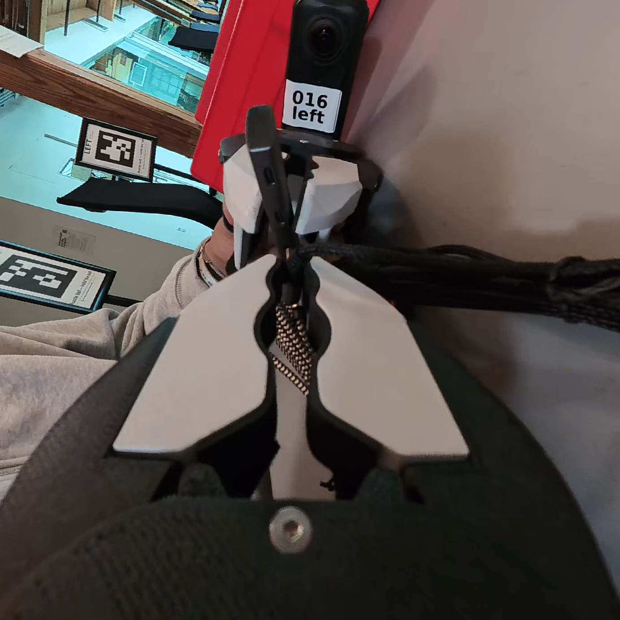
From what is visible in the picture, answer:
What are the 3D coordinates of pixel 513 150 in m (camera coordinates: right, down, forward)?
(0.083, -0.066, 0.148)

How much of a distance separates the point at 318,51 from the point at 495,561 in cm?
24.9

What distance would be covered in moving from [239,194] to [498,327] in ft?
0.372

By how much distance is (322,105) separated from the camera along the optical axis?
0.771ft

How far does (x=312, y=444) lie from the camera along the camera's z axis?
8.0 centimetres

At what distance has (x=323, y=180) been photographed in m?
0.156

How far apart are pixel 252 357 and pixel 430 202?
0.142m

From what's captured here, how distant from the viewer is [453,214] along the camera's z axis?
170 mm

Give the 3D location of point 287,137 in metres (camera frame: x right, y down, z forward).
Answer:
(-0.014, -0.108, 0.217)

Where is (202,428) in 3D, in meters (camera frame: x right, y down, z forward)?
(-0.021, 0.022, 0.069)

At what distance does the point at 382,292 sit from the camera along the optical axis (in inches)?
5.41

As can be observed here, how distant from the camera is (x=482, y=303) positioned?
0.390 ft

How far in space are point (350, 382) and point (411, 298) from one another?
6.5 centimetres

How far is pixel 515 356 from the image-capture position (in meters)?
0.133

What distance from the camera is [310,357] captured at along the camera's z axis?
13.4 cm

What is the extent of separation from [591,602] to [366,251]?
0.364 feet

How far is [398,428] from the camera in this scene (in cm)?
7.2

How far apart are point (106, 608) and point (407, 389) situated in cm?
6.0
